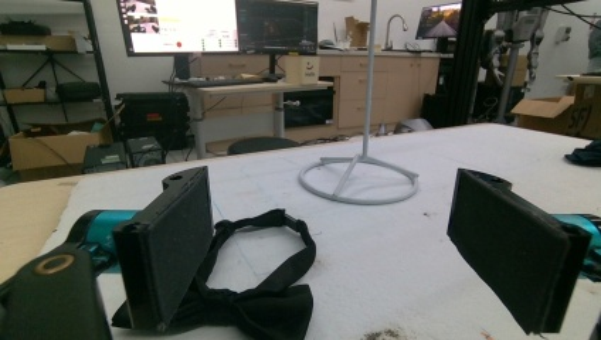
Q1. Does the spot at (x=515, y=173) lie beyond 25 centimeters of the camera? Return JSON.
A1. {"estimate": true}

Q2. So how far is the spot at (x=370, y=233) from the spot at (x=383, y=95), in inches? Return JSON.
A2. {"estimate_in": 124.3}

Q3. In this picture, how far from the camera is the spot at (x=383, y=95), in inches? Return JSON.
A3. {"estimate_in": 125.5}

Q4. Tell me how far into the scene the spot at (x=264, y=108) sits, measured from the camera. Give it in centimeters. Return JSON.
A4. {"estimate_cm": 201.4}

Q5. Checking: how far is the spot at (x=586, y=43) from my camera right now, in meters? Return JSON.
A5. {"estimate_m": 4.323}

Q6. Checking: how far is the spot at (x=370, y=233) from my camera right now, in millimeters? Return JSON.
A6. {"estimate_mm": 247}

